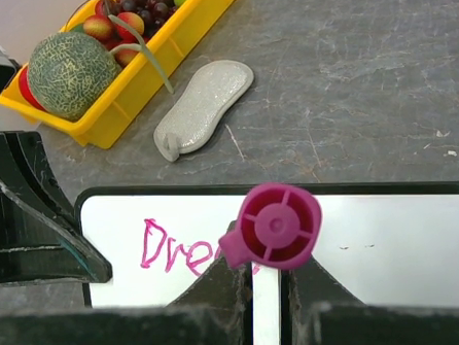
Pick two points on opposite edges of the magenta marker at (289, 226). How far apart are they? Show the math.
Physical size: about 1.7 cm
Edge pixels: (235, 224), (319, 228)
Apparent size = sqrt((319 - 235)^2 + (228 - 224)^2) = 84 px
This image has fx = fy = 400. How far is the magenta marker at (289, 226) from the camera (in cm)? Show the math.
Depth = focal length * physical size / apparent size = 400 * 1.7 / 84 = 8.1 cm
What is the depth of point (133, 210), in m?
0.247
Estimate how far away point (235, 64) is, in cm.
52.6
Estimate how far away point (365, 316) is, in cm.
3.8
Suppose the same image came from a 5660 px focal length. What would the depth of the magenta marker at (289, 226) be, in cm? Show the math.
Depth = focal length * physical size / apparent size = 5660 * 1.7 / 84 = 114.5 cm
